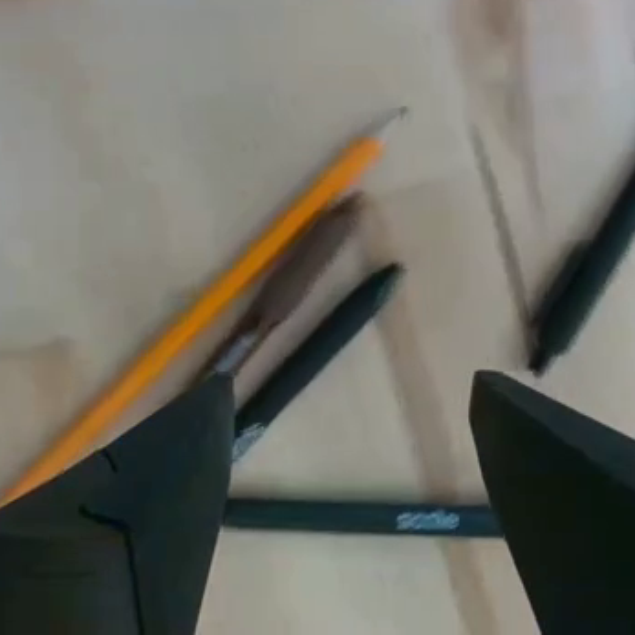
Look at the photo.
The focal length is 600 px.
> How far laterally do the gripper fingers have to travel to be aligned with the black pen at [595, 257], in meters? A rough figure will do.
Right 0.08 meters
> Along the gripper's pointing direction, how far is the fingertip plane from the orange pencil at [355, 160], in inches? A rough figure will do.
3 inches
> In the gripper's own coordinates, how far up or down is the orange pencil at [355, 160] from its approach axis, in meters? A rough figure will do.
Up 0.03 meters
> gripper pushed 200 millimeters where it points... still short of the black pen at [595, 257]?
No
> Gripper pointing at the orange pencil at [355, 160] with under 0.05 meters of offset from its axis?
Yes
